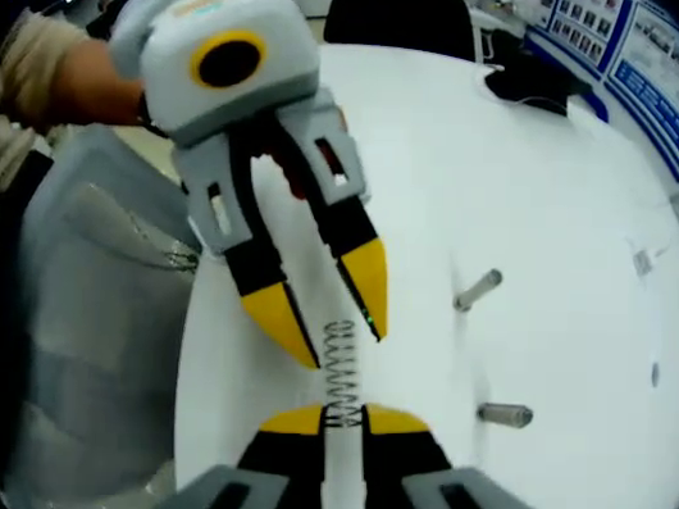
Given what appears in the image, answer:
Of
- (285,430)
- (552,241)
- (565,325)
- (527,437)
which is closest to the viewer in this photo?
(285,430)

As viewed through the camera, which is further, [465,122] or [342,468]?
[465,122]

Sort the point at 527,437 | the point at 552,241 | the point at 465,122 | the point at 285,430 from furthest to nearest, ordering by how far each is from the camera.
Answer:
the point at 465,122 > the point at 552,241 > the point at 527,437 > the point at 285,430

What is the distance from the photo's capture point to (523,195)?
0.262 m

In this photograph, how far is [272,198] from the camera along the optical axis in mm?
256

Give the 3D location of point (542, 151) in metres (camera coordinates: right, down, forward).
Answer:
(0.311, -0.168, 0.310)

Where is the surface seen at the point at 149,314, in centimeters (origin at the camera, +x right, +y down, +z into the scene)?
(-19.1, 5.6, 21.7)

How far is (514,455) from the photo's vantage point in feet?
0.457

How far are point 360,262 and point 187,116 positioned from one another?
0.329ft

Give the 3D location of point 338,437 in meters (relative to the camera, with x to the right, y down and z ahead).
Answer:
(-0.001, 0.128, 0.159)

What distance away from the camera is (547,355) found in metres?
0.178

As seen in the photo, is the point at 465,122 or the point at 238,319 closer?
the point at 238,319

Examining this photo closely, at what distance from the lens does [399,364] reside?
7.21 inches

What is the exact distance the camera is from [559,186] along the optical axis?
0.276 meters

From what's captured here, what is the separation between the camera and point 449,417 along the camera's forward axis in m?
0.162

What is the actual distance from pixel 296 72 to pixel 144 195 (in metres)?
0.179

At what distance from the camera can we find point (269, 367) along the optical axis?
18.3 centimetres

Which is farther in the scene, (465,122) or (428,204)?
(465,122)

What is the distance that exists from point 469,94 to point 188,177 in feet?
1.531

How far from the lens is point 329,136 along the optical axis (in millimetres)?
120

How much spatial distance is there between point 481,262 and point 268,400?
0.213 metres

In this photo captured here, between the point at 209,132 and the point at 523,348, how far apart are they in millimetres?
270

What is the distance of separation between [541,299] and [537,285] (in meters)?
0.015
